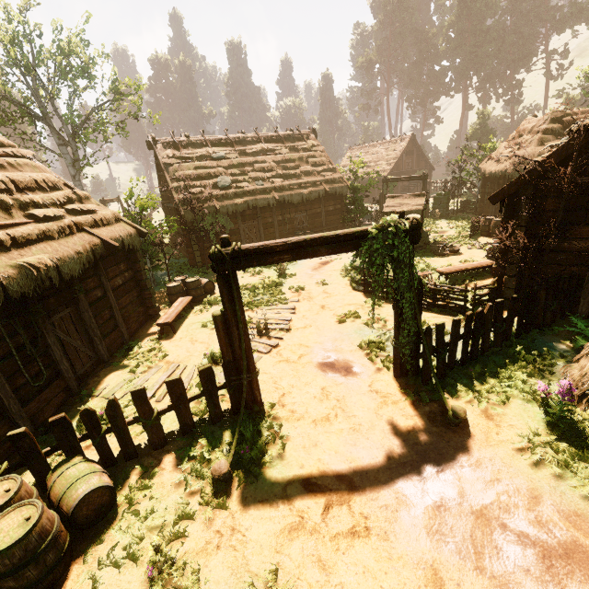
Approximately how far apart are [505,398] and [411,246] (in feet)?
11.8

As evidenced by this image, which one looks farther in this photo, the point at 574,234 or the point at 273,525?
the point at 574,234

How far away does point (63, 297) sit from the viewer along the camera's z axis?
25.6 ft

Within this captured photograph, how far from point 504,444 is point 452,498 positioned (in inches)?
56.9

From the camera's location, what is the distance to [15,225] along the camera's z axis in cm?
709

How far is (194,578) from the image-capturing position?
3.76 meters

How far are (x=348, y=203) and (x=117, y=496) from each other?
2040 centimetres

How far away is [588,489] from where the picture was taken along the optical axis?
165 inches

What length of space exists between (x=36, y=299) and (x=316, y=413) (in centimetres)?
699

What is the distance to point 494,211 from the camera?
21625 mm

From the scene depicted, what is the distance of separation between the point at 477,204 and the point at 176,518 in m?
27.6

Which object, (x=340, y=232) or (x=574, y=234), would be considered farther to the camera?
(x=574, y=234)

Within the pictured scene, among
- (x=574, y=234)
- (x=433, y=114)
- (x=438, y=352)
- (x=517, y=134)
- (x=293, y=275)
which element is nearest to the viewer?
(x=438, y=352)

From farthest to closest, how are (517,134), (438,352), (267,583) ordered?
(517,134) → (438,352) → (267,583)

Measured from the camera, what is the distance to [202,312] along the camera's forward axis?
11.6 m

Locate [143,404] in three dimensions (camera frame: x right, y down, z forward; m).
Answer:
(-2.81, 2.04, 5.47)

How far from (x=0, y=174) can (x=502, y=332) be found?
13.8 metres

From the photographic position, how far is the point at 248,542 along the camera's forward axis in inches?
163

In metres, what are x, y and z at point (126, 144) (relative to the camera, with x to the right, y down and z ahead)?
(-45.30, -40.34, 79.44)

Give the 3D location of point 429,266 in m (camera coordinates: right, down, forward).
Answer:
(6.21, -1.29, 13.55)

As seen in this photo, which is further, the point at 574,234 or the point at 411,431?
the point at 574,234

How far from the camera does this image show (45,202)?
27.8 feet

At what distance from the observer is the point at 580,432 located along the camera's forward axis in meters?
5.09
